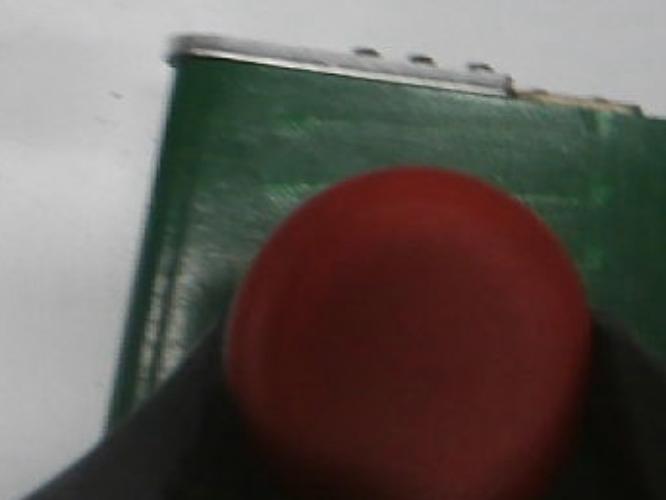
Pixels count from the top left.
How far is point (263, 288) from where the picture was taken, in m? Digits only. 0.098
point (60, 82) further from lens than point (479, 487)
Return a boolean. true
How far is point (533, 458) located from point (479, 487), in m? Digits only. 0.006
Estimate depth: point (97, 27). (Unit: m) Digits only. 0.281
Camera-wise, point (334, 16) or point (533, 458), which is closer? point (533, 458)
From where this photo was taken, how far away is point (116, 263), in m? Digits only. 0.276
